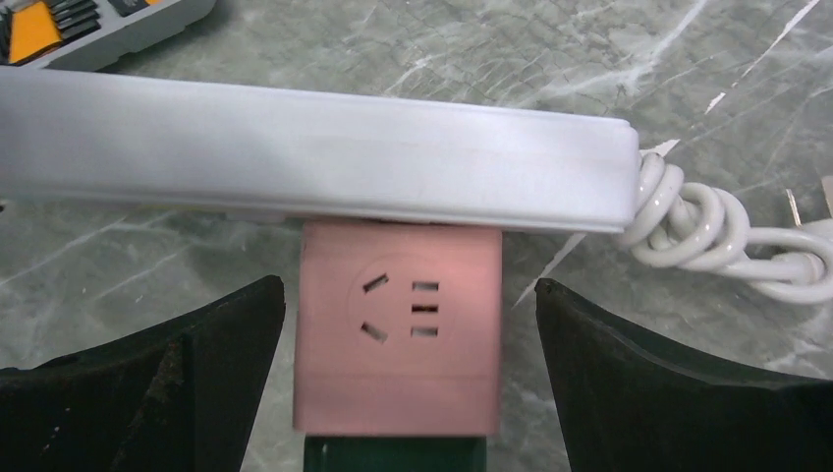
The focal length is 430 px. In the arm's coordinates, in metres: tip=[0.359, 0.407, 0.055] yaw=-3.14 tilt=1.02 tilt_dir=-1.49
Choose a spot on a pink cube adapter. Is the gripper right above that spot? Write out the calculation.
Pink cube adapter: pixel (397, 348)
Spot straight below the gripper: (407, 287)
Error right in the picture ≈ 0.003 m
Error up in the picture ≈ -0.017 m
Picture right, in the arm's axes = (cos(yaw), sin(yaw)) = (cos(-3.14), sin(-3.14)) = (-1.000, -0.002)
Picture up, in the arm's axes = (-sin(yaw), cos(yaw)) = (0.002, -1.000)
Move = error right × picture right + error up × picture up = 0.003 × (-1.000, -0.002) + (-0.017) × (0.002, -1.000) = (-0.003, 0.017) m
Goal = tip + move = (0.359, 0.407) + (-0.003, 0.017) = (0.356, 0.424) m
Length of the move = √((-0.003)² + 0.017²) = 0.017 m
Lined up (within 0.02 m)? 0.017 < 0.02, so yes
